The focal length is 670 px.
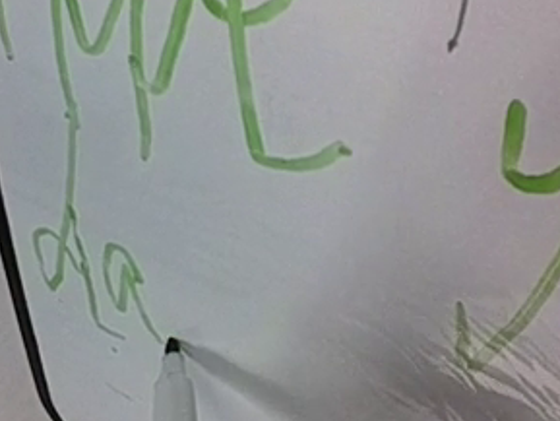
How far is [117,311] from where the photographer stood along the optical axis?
0.502ft

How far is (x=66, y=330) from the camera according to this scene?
0.574 ft

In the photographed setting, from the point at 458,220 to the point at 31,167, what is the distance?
96 millimetres

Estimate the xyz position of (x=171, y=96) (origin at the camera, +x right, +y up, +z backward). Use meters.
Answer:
(-0.018, 0.019, -0.108)

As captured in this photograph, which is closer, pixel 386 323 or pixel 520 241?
pixel 520 241

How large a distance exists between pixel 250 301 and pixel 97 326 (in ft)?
0.188

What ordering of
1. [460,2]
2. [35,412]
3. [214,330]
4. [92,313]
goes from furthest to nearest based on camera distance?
[35,412], [92,313], [214,330], [460,2]

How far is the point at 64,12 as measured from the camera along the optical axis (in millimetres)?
110

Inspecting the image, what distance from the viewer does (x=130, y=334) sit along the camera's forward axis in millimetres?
155

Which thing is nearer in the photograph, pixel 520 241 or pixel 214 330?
pixel 520 241

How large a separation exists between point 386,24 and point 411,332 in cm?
5.1

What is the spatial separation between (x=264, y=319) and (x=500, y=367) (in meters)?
0.046

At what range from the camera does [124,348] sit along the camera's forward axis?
0.527 feet

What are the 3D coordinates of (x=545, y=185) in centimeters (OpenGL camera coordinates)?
(3.4, 0.3, -8.2)

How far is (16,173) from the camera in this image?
0.147 m

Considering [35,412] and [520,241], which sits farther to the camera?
[35,412]

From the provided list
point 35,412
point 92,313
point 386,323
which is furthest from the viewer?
point 35,412

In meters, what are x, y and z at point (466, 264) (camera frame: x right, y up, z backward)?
(0.027, -0.008, -0.095)

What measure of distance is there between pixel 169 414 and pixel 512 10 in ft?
0.298

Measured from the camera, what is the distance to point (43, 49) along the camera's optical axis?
118 mm

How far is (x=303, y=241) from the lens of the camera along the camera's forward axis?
4.33 inches

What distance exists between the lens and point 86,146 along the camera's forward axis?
0.418 ft
